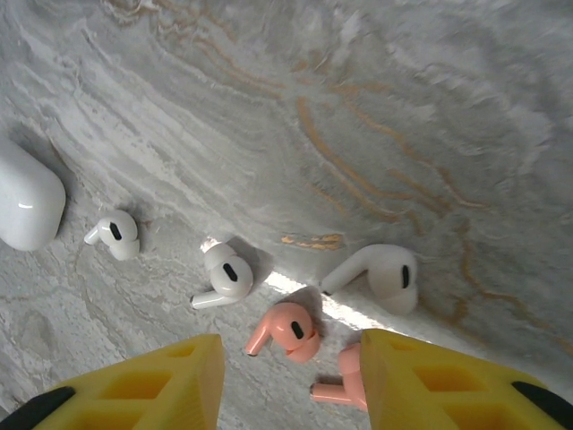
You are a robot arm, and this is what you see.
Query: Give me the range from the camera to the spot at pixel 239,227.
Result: 14 cm
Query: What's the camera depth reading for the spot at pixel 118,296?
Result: 17 cm
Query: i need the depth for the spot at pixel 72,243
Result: 18 cm
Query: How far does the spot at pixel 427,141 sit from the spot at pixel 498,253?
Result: 4 cm
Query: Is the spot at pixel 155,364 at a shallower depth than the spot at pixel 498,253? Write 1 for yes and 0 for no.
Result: 1
